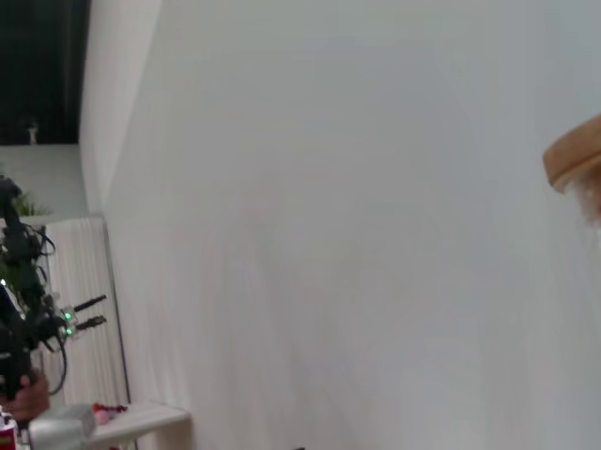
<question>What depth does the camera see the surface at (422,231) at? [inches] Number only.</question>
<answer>29.4</answer>
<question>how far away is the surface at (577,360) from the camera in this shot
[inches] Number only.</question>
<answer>22.0</answer>
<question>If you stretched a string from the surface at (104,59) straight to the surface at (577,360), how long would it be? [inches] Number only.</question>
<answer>113.9</answer>
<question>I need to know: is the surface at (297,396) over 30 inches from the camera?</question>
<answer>yes</answer>
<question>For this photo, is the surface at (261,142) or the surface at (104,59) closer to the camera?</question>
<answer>surface at (261,142)</answer>
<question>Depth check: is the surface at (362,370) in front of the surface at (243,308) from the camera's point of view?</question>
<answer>yes</answer>
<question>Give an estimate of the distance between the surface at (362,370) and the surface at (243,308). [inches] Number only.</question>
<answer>21.2</answer>
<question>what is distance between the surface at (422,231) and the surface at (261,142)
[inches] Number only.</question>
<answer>21.1</answer>
